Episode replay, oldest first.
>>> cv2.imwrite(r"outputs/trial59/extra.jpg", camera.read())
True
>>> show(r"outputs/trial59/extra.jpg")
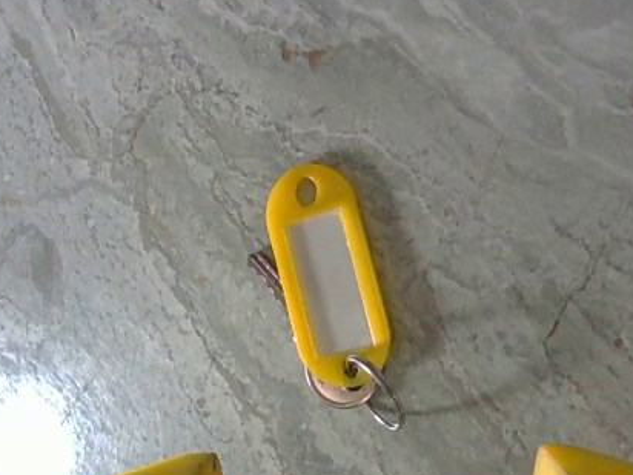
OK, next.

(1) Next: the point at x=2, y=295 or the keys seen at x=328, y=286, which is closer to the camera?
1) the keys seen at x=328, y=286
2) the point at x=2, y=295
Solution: 1) the keys seen at x=328, y=286
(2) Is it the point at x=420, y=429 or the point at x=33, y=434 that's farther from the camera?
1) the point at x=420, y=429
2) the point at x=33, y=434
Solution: 2) the point at x=33, y=434
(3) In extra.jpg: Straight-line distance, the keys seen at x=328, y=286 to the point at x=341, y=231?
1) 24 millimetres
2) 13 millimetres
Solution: 2) 13 millimetres
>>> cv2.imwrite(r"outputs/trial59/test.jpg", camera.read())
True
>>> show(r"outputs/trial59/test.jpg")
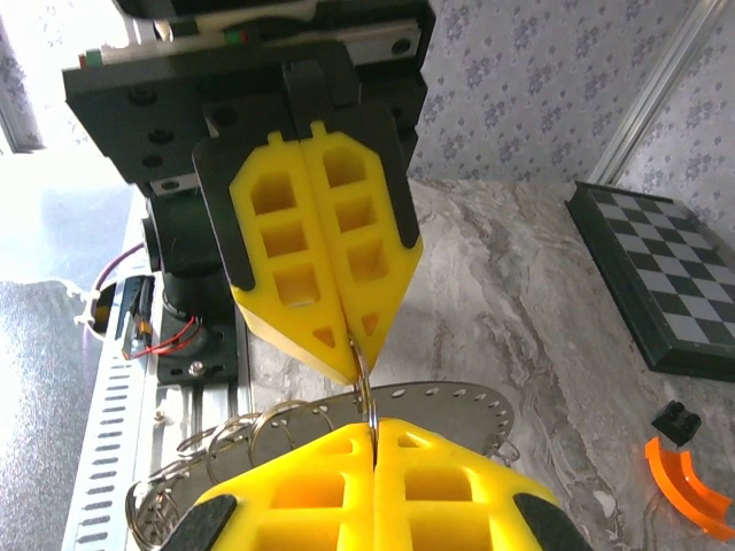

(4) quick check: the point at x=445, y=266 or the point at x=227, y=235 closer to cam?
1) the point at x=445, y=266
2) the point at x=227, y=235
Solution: 2) the point at x=227, y=235
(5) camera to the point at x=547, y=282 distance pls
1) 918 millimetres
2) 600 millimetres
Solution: 2) 600 millimetres
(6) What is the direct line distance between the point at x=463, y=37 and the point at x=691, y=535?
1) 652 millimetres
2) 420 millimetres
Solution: 1) 652 millimetres
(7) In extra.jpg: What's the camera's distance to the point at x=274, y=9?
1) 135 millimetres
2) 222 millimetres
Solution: 1) 135 millimetres
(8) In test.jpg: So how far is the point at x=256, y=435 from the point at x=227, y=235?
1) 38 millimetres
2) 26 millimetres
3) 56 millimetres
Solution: 3) 56 millimetres
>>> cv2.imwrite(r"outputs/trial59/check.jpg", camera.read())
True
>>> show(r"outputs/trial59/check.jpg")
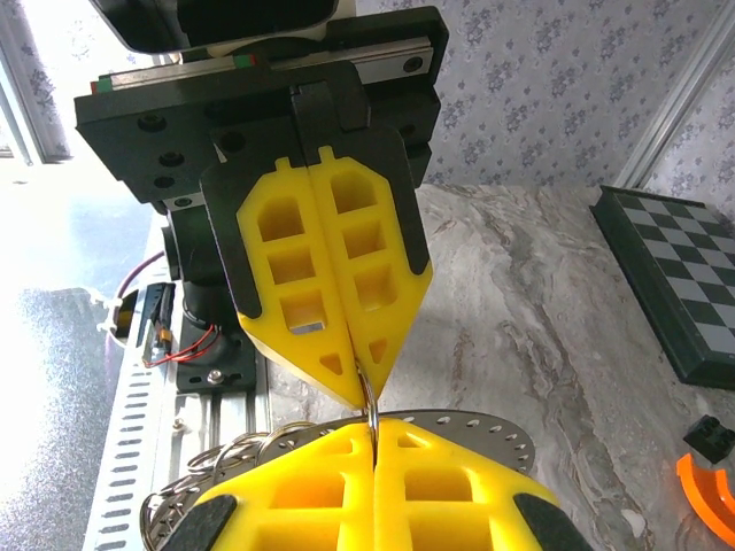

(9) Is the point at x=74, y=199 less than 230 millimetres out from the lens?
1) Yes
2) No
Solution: 2) No
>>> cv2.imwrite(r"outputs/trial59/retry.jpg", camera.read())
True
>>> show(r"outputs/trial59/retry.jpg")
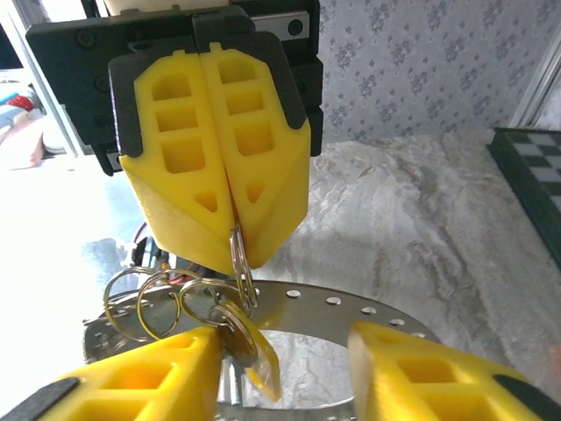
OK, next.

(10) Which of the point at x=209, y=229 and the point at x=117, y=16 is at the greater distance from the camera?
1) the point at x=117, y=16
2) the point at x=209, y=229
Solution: 1) the point at x=117, y=16
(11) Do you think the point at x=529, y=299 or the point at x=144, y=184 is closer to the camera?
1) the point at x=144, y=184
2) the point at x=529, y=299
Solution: 1) the point at x=144, y=184
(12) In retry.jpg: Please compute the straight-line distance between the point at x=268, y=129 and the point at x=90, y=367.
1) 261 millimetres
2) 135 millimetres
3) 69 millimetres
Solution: 3) 69 millimetres
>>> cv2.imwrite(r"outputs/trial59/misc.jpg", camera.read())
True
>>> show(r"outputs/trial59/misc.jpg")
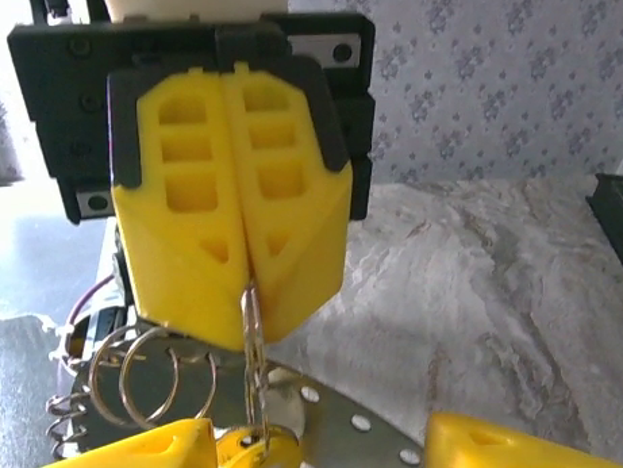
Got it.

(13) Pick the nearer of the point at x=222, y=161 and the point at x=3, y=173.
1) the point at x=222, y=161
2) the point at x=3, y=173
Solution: 1) the point at x=222, y=161
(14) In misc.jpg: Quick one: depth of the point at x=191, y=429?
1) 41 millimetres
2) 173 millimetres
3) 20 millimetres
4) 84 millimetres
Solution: 4) 84 millimetres
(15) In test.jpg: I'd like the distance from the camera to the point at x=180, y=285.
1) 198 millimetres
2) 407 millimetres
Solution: 2) 407 millimetres
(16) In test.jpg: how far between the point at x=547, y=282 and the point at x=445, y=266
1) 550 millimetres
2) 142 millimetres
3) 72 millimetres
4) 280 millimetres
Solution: 2) 142 millimetres
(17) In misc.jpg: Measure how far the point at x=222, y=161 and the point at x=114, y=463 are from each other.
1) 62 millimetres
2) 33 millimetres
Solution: 1) 62 millimetres
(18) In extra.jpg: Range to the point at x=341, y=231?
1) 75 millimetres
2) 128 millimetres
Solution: 2) 128 millimetres
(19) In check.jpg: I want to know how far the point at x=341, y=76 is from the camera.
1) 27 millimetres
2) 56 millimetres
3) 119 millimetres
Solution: 3) 119 millimetres
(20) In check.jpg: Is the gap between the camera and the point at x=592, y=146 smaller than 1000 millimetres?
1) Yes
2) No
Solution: 1) Yes
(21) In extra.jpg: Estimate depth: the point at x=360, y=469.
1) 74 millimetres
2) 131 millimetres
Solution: 2) 131 millimetres
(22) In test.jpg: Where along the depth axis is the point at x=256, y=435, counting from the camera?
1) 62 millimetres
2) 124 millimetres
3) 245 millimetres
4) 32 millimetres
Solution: 2) 124 millimetres
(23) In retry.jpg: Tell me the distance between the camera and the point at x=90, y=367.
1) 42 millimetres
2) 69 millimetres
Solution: 2) 69 millimetres
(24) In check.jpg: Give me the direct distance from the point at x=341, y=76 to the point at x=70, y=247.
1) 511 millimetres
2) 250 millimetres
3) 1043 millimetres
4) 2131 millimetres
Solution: 1) 511 millimetres
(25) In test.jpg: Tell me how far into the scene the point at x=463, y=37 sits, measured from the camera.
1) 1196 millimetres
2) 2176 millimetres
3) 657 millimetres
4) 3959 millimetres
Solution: 3) 657 millimetres
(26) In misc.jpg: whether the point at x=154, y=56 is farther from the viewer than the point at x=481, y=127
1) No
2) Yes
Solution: 1) No
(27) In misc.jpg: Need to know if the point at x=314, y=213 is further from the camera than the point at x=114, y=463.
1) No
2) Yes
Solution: 2) Yes
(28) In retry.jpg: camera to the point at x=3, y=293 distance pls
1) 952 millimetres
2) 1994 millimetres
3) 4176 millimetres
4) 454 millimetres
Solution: 4) 454 millimetres
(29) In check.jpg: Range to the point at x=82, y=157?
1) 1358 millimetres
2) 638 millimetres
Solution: 2) 638 millimetres
